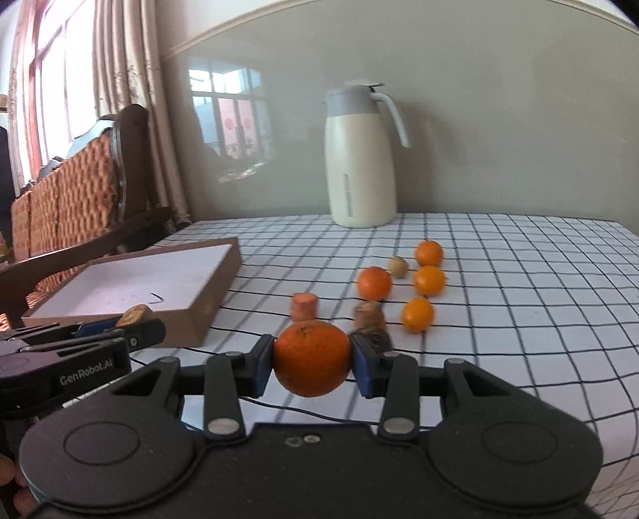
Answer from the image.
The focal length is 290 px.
1. Who's closer to the camera, point (159, 74) or point (225, 385)?
(A) point (159, 74) (B) point (225, 385)
(B)
2. How far is point (447, 388) from me, looking through this camera?
(A) 768 millimeters (B) 357 millimeters (C) 166 millimeters (D) 77 millimeters
(D)
3. Is the table at (519, 300) nearer than 500 millimeters to the camera or not?
(A) Yes (B) No
(A)
